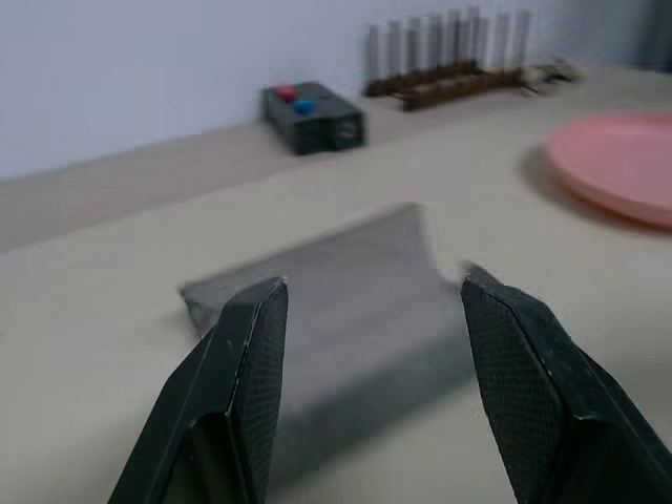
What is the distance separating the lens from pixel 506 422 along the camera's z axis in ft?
0.249

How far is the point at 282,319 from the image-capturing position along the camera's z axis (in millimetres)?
98

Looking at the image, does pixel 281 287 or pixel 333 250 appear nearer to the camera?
pixel 281 287

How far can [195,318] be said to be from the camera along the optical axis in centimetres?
25.4

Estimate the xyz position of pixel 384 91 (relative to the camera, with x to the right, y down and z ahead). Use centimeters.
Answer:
(7.8, -26.1, 67.2)

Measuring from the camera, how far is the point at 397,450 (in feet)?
0.608

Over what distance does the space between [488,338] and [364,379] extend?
0.422 ft

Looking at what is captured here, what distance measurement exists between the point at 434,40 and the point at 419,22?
0.042 m

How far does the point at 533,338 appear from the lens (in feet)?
0.225

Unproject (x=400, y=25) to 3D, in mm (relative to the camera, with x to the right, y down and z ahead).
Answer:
(105, -371, 673)

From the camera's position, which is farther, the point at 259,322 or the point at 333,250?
the point at 333,250

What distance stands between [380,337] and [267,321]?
15.2 centimetres

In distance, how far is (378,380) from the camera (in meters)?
0.206

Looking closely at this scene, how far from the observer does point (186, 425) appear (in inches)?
2.25

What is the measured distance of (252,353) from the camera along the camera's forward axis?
0.231 ft

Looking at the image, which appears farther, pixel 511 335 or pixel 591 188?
pixel 591 188

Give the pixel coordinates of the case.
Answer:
(347, 327)

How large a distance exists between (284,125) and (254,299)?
19.23 inches
